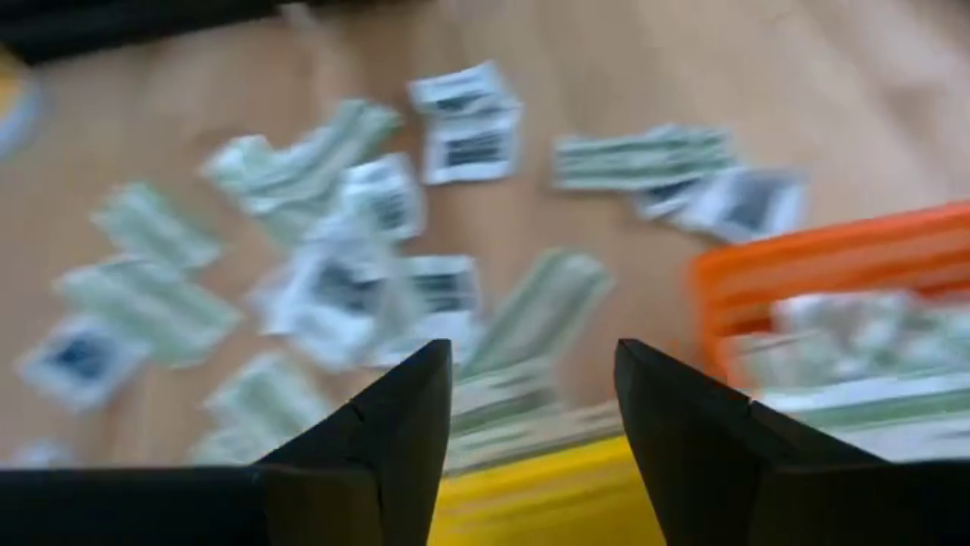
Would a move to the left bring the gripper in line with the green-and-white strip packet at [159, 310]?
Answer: yes
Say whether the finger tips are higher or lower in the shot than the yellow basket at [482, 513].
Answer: higher
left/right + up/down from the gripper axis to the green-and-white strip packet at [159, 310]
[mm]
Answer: 182 to the left, 49 down
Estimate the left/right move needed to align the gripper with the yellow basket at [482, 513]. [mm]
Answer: 14 to the left
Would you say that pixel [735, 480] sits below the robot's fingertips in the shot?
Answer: yes
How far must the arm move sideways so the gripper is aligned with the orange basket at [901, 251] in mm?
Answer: 138 to the right
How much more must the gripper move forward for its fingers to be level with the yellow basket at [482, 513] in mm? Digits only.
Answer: 17
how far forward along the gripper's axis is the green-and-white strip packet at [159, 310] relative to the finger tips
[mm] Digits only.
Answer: 132
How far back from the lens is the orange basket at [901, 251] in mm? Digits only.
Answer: 178
